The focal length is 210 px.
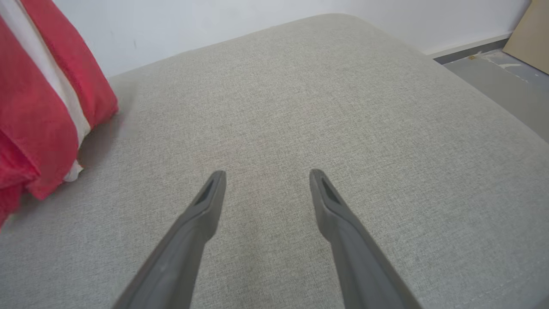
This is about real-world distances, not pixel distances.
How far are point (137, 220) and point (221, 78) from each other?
0.204 m

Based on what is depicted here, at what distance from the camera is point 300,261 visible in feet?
0.481

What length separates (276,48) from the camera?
1.060 ft

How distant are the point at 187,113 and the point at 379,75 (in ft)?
0.773

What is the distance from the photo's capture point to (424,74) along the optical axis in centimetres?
24.7

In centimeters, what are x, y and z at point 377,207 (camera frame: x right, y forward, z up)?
(7.8, 15.8, -2.9)

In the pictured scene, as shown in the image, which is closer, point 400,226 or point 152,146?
point 400,226

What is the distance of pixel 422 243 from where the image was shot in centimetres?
13.9

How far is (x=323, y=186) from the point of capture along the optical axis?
9.6 cm

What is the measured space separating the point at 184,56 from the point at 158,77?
0.073 metres

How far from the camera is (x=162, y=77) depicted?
315mm

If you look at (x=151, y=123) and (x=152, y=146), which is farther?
(x=151, y=123)

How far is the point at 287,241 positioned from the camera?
0.155m

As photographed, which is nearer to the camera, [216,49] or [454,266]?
[454,266]

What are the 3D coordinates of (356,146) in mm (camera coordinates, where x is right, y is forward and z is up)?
(75, 190, 21)

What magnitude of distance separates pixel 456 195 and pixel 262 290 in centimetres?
16.2

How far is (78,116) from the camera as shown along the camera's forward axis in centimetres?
19.5
